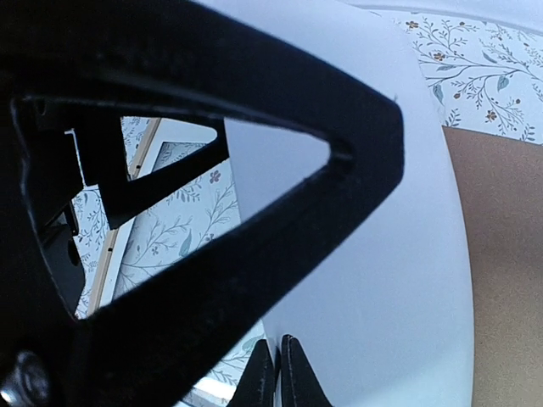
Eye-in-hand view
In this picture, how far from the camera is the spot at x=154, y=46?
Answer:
2.5 centimetres
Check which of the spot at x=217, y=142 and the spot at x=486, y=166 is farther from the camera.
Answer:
The spot at x=486, y=166
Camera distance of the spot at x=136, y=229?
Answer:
37.4 centimetres
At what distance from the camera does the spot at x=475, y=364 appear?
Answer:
18.9 centimetres
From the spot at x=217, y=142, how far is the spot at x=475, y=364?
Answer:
28.0 centimetres
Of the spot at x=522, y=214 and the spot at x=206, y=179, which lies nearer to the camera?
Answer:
The spot at x=522, y=214
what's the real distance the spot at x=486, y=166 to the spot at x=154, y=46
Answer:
32.0 centimetres
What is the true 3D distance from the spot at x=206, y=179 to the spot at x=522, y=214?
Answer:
36.4 centimetres
